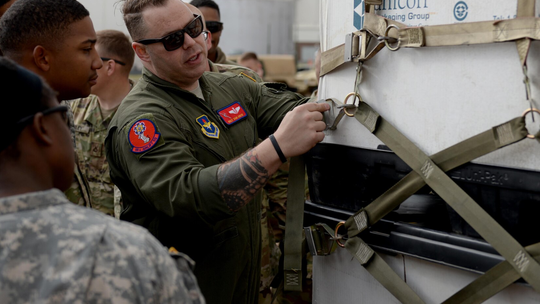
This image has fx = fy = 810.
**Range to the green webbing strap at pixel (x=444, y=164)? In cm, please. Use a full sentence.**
From the lens, the green webbing strap at pixel (x=444, y=164) is about 161.7 cm away.

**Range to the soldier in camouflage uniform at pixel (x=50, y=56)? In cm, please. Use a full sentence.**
From the lens, the soldier in camouflage uniform at pixel (x=50, y=56) is about 187.9 cm away.

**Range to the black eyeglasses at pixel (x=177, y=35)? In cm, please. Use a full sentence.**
From the lens, the black eyeglasses at pixel (x=177, y=35) is about 209.8 cm away.

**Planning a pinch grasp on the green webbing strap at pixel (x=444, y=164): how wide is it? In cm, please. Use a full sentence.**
Measured across, the green webbing strap at pixel (x=444, y=164) comes to 3.9 cm.

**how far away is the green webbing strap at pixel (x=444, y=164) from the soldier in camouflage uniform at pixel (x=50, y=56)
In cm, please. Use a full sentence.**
The real-world distance between the soldier in camouflage uniform at pixel (x=50, y=56) and the green webbing strap at pixel (x=444, y=164) is approximately 90.4 cm.

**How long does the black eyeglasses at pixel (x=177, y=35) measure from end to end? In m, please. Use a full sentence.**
Physically, the black eyeglasses at pixel (x=177, y=35) is about 0.174 m in length.

